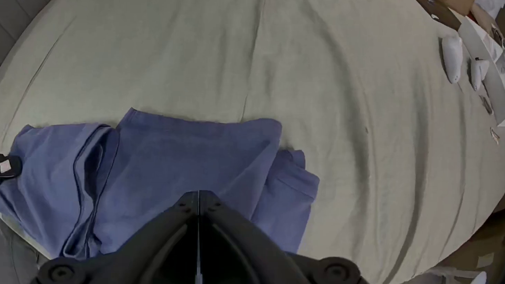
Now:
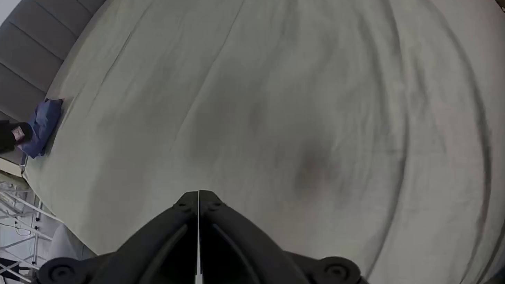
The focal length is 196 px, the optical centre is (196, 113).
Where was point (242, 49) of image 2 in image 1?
[122, 63]
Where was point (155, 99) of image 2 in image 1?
[59, 104]
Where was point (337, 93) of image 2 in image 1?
[180, 98]
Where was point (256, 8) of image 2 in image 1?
[144, 27]
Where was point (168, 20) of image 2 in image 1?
[82, 35]
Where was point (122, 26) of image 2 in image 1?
[50, 36]
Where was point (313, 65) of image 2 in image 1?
[168, 75]
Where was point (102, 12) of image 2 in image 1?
[39, 18]
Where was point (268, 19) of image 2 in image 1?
[149, 37]
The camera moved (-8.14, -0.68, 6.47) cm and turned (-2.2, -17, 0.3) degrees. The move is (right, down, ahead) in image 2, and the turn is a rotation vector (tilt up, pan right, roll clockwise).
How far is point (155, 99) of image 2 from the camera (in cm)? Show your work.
In image 1: (59, 104)
Lens distortion: too large to triangulate
Depth by eye ≈ 26.8 cm
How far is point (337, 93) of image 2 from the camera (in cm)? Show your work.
In image 1: (180, 98)
Lens distortion: too large to triangulate
Depth by eye ≈ 14.9 cm
